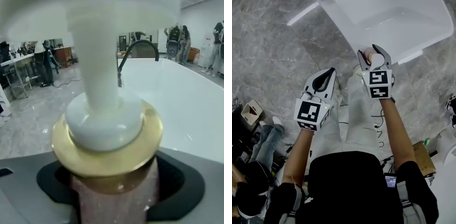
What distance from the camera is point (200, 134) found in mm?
644

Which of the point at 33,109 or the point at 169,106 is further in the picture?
the point at 33,109

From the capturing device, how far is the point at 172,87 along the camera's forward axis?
3.348 ft

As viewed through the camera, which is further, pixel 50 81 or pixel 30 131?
pixel 50 81

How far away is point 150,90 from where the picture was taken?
4.375ft

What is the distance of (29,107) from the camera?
5.127 feet

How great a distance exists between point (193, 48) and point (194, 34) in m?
0.676

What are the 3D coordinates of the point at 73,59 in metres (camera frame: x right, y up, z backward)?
(-1.786, 2.283, -4.075)

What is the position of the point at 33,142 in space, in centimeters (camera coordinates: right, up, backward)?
(-88.9, -36.4, -102.1)

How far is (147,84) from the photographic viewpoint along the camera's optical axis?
4.270ft

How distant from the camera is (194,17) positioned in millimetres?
2468

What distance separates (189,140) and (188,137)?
0.078 ft

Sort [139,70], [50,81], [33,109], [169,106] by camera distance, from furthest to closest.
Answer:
[50,81] > [33,109] > [139,70] > [169,106]

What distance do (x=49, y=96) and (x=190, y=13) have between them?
644.1 centimetres

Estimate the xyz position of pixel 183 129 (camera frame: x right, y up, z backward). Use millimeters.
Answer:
(639, -176, -808)

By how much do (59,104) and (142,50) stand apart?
196.1 cm

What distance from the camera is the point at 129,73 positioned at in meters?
1.270

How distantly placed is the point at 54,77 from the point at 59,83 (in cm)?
74.5

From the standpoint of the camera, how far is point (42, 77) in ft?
6.983

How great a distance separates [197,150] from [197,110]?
318 mm

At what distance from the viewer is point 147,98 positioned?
4.151ft

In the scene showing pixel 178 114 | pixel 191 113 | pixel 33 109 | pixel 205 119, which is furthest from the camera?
pixel 33 109
